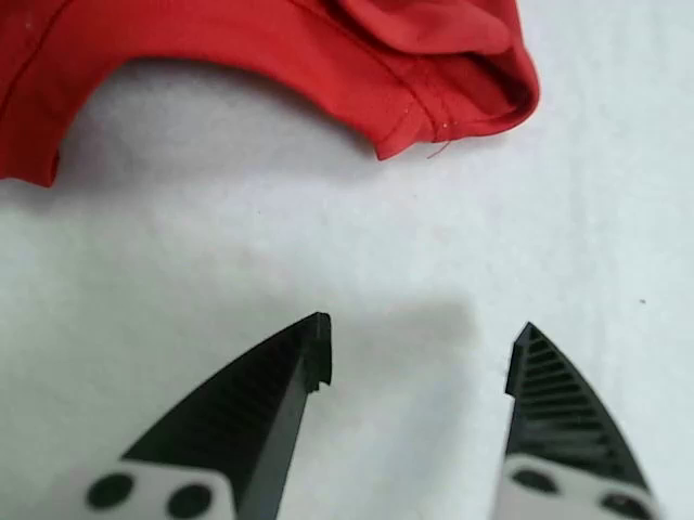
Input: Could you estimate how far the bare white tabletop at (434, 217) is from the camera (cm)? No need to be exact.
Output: That's 14 centimetres.
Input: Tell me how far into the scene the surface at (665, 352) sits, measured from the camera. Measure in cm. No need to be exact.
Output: 13 centimetres, roughly.
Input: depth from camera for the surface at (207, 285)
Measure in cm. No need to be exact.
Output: I'd estimate 13 centimetres.
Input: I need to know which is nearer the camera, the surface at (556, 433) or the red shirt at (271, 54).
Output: The surface at (556, 433) is nearer.
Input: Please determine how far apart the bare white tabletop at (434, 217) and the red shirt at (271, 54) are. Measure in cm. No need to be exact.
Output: They're about 6 centimetres apart.
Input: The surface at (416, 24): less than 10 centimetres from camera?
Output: no
